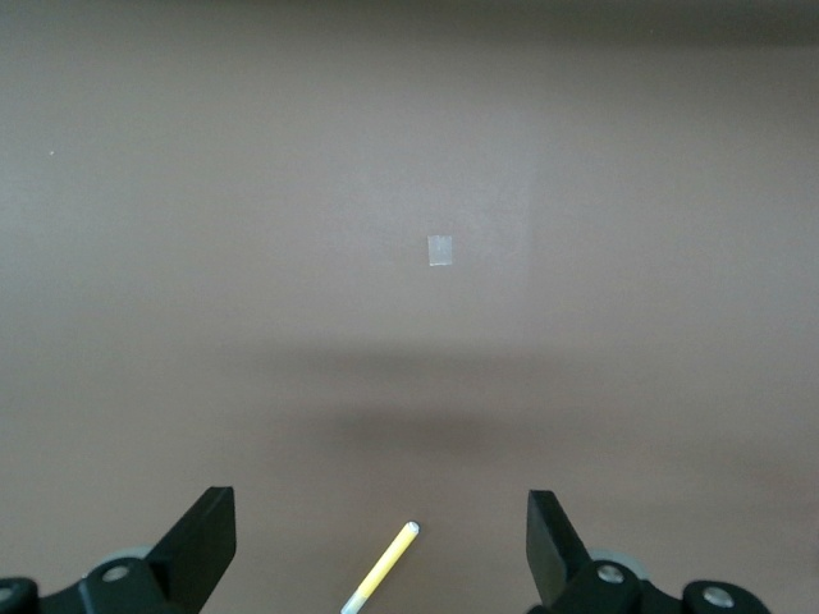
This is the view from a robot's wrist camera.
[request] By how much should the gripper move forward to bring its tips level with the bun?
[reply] The camera can't see the bun from here.
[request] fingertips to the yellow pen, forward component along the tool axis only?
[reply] ~347 mm
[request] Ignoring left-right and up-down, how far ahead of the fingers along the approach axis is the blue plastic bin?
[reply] I can't answer that: there isn't a blue plastic bin in the photo.
